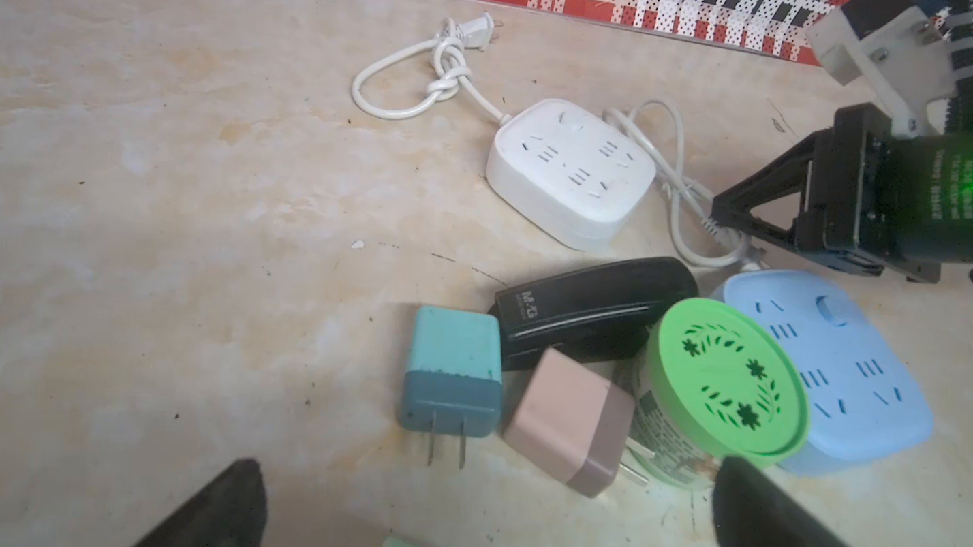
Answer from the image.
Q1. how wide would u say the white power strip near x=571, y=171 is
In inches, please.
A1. 3.8 inches

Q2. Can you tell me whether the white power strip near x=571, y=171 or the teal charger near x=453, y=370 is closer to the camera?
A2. the teal charger

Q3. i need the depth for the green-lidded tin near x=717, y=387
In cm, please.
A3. 19.2 centimeters

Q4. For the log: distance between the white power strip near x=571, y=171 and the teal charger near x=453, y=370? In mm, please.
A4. 148 millimeters

